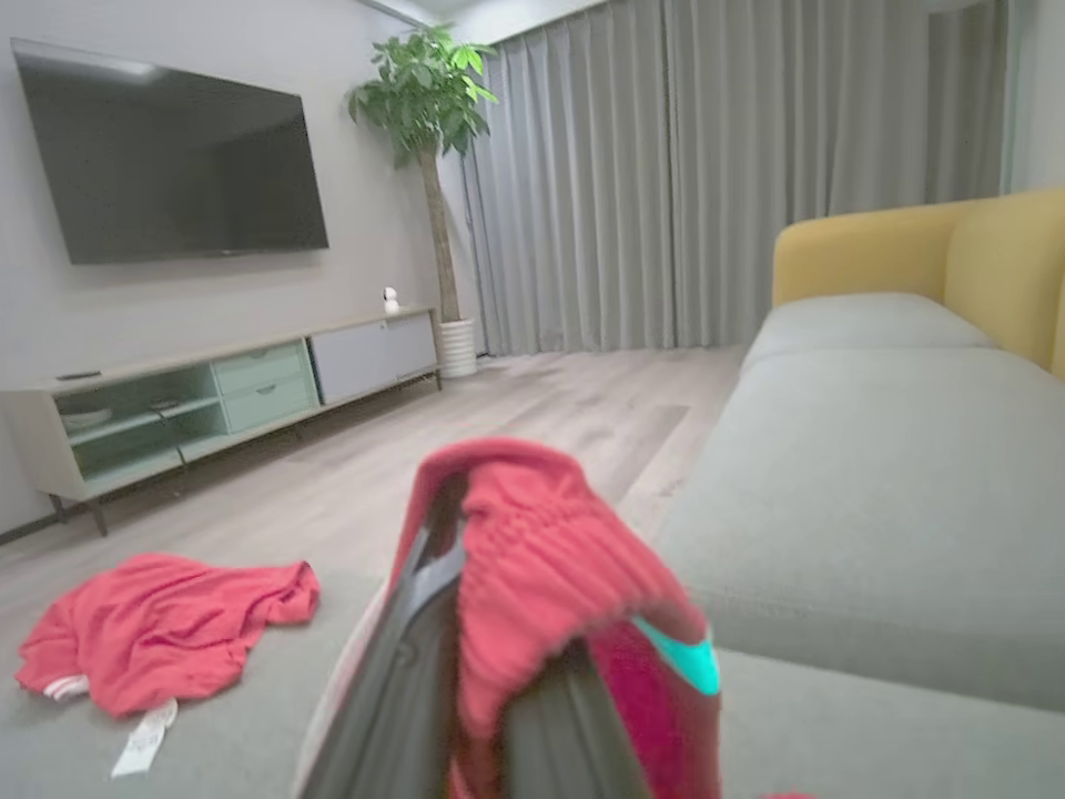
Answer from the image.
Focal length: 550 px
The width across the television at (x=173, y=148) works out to 0.75 m.
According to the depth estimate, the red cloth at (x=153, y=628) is 0.46 m from the camera.
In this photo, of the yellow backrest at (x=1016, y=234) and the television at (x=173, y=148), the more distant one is the television.
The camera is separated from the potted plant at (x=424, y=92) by 2.99 m.
